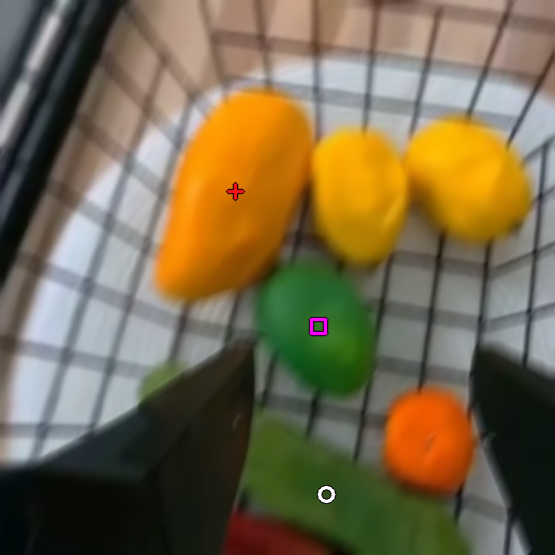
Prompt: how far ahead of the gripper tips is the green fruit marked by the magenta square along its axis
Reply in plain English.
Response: The forward distance from the fingertips along the gripper's axis to the green fruit marked by the magenta square is 10.2 cm.

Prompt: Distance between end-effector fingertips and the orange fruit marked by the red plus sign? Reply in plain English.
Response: The orange fruit marked by the red plus sign sits 14.1 cm from the gripper's fingertips.

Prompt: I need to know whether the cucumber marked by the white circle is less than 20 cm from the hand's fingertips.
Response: Yes

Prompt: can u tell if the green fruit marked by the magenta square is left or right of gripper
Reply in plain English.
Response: To line up with the green fruit marked by the magenta square, the gripper must shift left.

